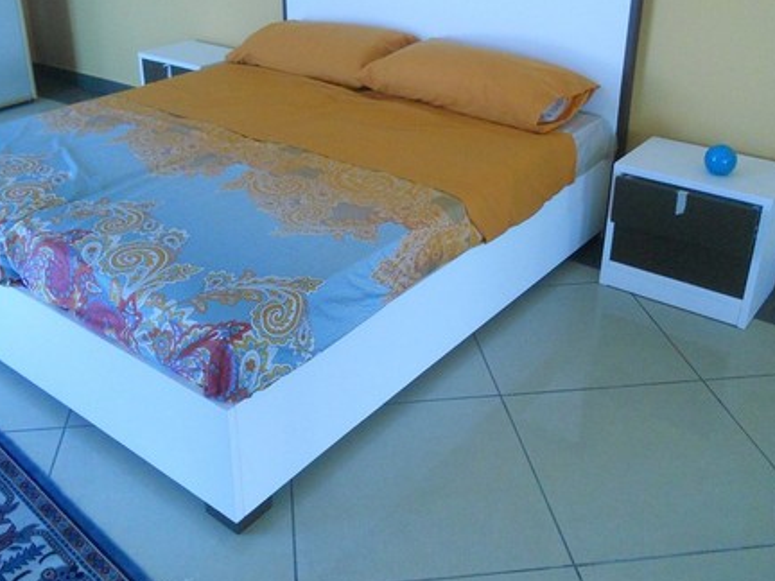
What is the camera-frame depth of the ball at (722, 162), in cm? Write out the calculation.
Opposite edges: (703, 160), (737, 160)
Real span across the view ≈ 11.2 cm
Span in the image = 737 - 703 = 34 px
Focal length ≈ 840 px
Depth = focal length · real span / span in the image = 840 · 11.2 / 34 = 276.7 cm
